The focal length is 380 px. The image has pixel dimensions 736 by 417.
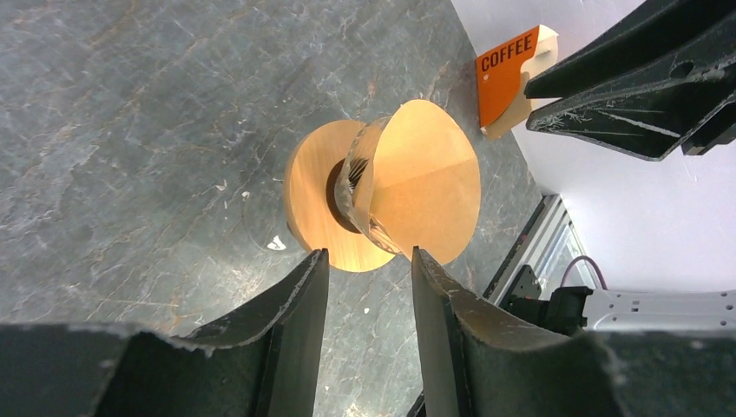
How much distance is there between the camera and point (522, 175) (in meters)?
0.726

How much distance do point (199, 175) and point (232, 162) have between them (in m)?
0.035

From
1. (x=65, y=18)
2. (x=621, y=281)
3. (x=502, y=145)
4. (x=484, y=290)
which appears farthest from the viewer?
(x=621, y=281)

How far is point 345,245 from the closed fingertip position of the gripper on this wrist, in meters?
0.135

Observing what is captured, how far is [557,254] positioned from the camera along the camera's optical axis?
77.7cm

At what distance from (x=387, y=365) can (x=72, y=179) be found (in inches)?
15.26

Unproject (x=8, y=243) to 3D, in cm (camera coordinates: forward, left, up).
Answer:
(27.3, 26.8, -2.5)

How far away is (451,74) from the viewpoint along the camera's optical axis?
620 millimetres

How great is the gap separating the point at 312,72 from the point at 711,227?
0.730 metres

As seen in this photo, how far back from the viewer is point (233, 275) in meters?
0.371

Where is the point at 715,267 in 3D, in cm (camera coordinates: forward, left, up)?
(69.5, -64.0, -10.8)

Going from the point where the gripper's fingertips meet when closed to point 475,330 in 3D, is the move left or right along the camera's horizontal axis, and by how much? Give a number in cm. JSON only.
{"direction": "right", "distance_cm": 2.1}

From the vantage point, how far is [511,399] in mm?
51

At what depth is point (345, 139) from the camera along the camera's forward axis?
291mm

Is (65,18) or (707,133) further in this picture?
(65,18)

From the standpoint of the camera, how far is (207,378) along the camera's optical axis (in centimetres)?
4.6

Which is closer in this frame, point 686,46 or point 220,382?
point 220,382

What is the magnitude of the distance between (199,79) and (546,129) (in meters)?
0.321

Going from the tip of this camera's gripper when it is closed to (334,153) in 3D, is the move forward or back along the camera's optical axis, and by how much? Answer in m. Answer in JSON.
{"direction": "forward", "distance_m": 0.135}

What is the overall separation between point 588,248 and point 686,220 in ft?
0.653

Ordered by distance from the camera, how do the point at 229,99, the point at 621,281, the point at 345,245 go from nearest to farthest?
1. the point at 345,245
2. the point at 229,99
3. the point at 621,281

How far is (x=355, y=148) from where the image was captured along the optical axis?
0.234m

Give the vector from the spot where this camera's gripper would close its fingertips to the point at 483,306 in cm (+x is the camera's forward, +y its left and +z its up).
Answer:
(-6.1, -2.8, -0.4)

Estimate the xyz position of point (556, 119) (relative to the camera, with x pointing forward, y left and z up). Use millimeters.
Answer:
(226, -111, 55)

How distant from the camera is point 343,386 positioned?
1.430ft

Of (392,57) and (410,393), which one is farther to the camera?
(392,57)

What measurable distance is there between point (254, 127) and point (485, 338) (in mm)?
383
